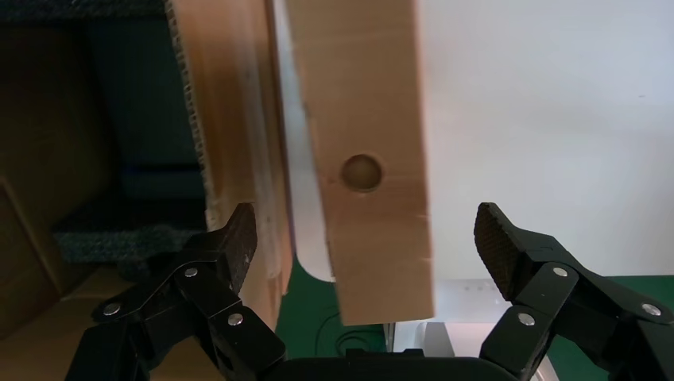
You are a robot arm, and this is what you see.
Query: Tell which is farther away: the spot at (311, 33) or the spot at (613, 116).
Result: The spot at (613, 116).
Query: Of the spot at (617, 167) and the spot at (151, 142), is the latter farther from the camera? Return a boolean.
Result: True
Query: Let me check the distance from the spot at (92, 232) to the spot at (311, 33).
Result: 38.9 cm.
Query: What distance is the spot at (92, 232) from the camera at?
Result: 40.0 cm.
Query: What's the range from the camera to the spot at (49, 276)?
Result: 41.7 cm.
